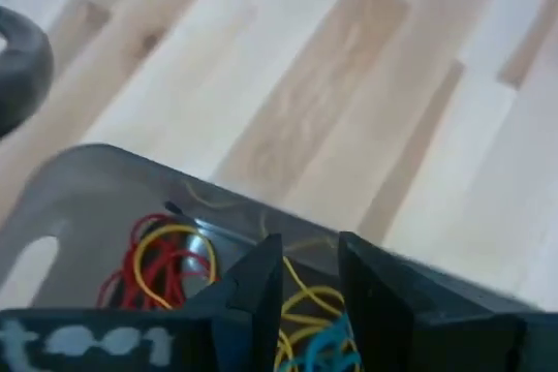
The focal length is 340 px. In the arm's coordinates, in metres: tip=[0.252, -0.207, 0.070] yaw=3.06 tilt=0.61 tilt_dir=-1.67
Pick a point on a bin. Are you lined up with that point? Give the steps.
Bin: at (74, 196)
Where the gripper would land if lowered straight down: (300, 261)
Error right in the image: about -0.138 m
Error up in the image: about 0.040 m
Image right, in the arm's axes = (cos(yaw), sin(yaw)) = (cos(3.06), sin(3.06)) = (-0.997, 0.082)
Image up, in the arm's axes = (-sin(yaw), cos(yaw)) = (-0.082, -0.997)
Move = error right * image right + error up * image up = -0.138 * (-0.997, 0.082) + 0.040 * (-0.082, -0.997) = (0.134, -0.051) m
Target = tip + move = (0.252, -0.207) + (0.134, -0.051) = (0.386, -0.258) m
Distance to move = sqrt(0.134^2 + (-0.051)^2) = 0.143 m
Lined up (within 0.02 m)? 0.143 >= 0.02, so no
